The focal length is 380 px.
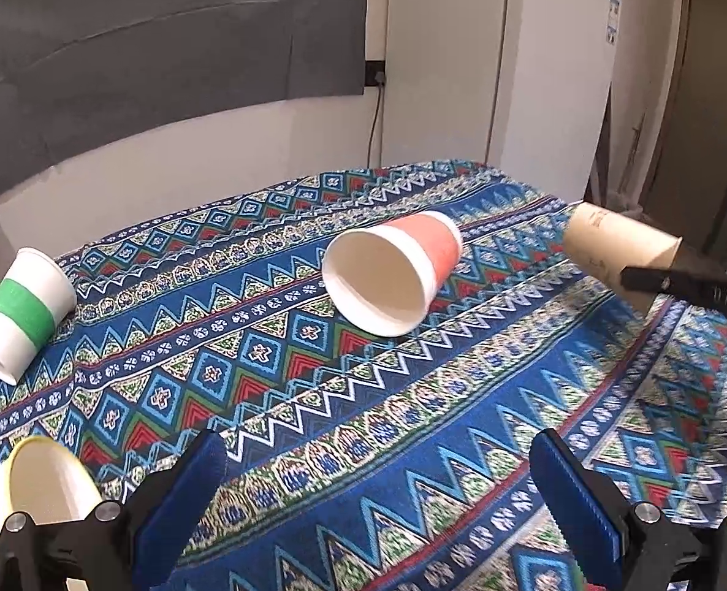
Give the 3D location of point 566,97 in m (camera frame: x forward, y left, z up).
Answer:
(0.770, -0.509, 0.519)

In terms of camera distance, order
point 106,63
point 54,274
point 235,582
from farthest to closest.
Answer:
point 106,63 > point 54,274 > point 235,582

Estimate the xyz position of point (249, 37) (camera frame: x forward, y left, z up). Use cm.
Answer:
(80.3, 30.4, 69.4)

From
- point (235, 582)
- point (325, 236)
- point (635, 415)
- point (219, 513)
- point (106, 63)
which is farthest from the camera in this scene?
point (106, 63)

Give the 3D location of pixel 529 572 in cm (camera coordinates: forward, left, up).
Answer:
(12.9, -7.8, -12.8)

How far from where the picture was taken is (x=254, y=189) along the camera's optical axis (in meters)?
1.076

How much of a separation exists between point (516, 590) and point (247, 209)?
412 mm

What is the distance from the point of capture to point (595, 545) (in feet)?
0.196

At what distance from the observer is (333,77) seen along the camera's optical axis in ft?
3.265

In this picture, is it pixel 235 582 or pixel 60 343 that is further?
pixel 60 343

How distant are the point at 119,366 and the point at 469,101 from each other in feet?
2.943

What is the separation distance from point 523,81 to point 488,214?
512 mm

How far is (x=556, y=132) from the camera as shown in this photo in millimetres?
828

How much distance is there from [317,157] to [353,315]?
982 millimetres

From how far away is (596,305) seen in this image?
29.1cm

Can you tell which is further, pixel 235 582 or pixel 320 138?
pixel 320 138

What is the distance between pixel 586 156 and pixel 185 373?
117.2 cm

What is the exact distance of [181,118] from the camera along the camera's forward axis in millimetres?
841

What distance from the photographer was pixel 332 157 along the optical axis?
1.154 m

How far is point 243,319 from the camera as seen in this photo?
0.859ft

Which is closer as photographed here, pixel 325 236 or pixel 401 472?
pixel 401 472

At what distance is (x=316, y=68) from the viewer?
3.123 feet

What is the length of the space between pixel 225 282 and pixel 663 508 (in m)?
0.354
